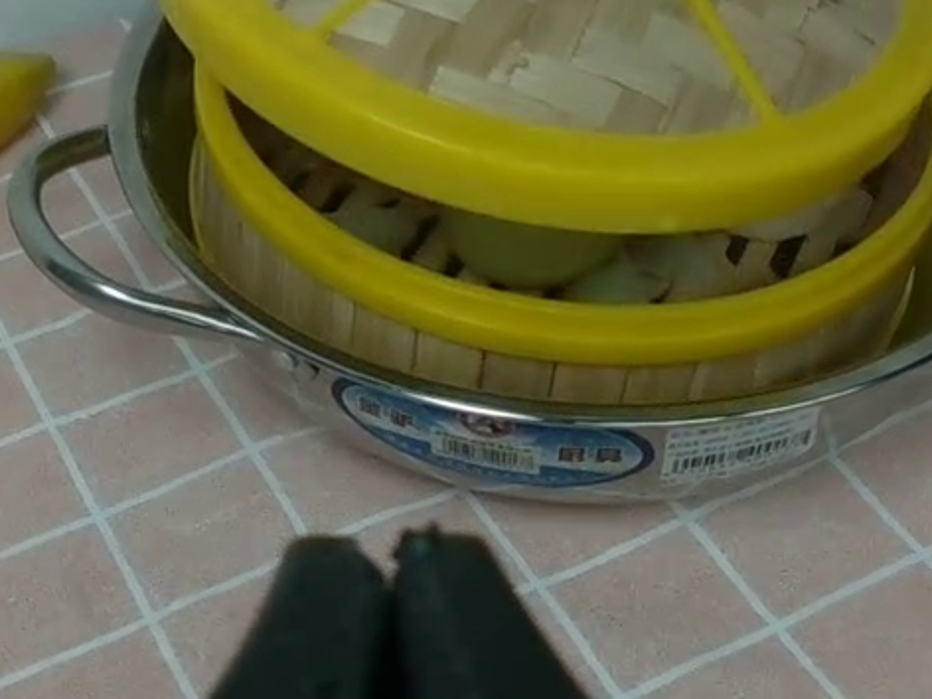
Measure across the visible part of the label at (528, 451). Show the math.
Physical span ≈ 7.3 cm
Opposite edges: (349, 418), (637, 472)
Apparent span = sqrt((637 - 349)^2 + (472 - 418)^2) = 293 px
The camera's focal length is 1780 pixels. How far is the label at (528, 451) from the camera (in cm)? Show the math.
Depth = focal length * physical span / apparent span = 1780 * 7.3 / 293 = 44.3 cm
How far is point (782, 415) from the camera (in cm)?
43.0
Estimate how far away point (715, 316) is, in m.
0.43
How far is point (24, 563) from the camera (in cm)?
47.6
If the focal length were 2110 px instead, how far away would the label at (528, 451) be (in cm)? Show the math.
Depth = focal length * physical span / apparent span = 2110 * 7.3 / 293 = 52.6 cm
